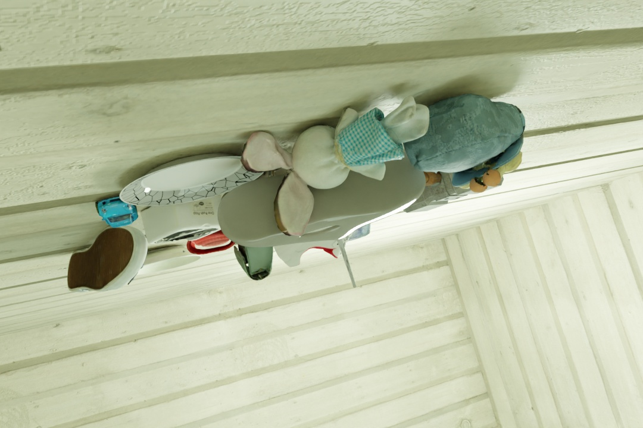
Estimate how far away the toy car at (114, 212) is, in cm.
76.1
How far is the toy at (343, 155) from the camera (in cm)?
62.7
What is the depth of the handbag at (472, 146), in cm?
68.2
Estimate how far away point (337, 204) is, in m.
0.67
